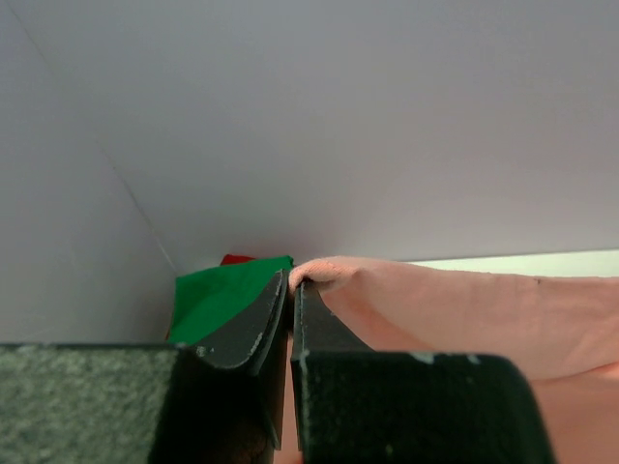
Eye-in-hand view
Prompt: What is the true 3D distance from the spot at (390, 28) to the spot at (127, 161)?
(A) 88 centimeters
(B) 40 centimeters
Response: B

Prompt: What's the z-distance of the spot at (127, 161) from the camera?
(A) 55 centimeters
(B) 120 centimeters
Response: A

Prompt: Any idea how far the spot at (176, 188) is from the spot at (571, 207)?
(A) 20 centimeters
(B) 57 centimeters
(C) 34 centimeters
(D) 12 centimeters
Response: B

